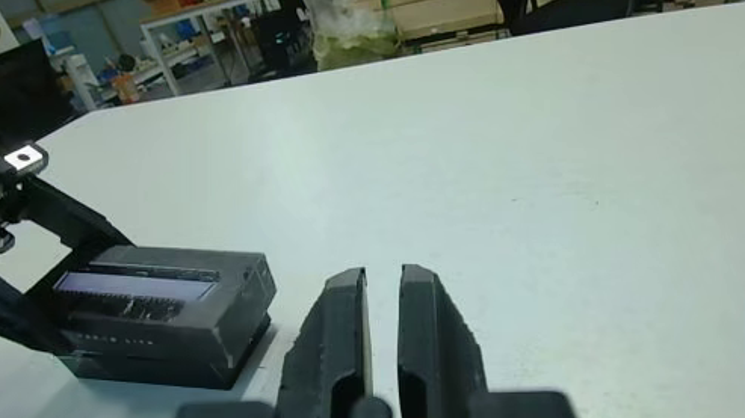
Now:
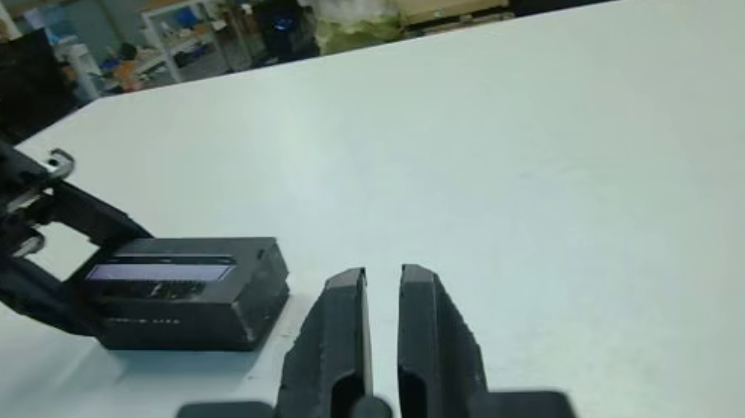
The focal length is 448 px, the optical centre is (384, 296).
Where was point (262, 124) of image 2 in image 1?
[254, 139]
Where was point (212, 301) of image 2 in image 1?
[190, 325]
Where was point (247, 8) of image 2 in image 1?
[246, 21]
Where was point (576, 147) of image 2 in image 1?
[573, 168]
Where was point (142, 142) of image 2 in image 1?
[133, 155]
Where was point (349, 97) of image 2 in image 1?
[343, 113]
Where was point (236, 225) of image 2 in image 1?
[223, 244]
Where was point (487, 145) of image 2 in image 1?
[482, 165]
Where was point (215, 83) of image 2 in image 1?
[209, 97]
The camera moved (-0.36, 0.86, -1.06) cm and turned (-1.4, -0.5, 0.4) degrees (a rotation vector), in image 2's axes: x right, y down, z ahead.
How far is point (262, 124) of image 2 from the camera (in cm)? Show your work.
Match in image 1: (254, 139)
Lens distortion: small
With the camera's turn undone = (254, 139) rotated by (1.4, 0.5, -0.4) degrees = (256, 128)
Disparity in x = 256 − 262 = -6 px, too small to triangulate
Depth by eye ≈ 52.2 cm
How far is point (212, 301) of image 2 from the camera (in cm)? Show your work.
Match in image 1: (190, 325)
Lens distortion: small
With the camera's turn undone = (190, 325) rotated by (1.4, 0.5, -0.4) degrees = (195, 315)
Disparity in x = 195 − 212 = -17 px
Pixels from centre = 195 − 384 = -189 px
Depth = (focal length × move right − pixels from centre × move ahead) / disparity = (448 × (-0.36) − (-189) × (-1.06)) / (-17) = (-161.28 − 200.34) / (-17) = -361.62 / (-17) = 21.3 cm
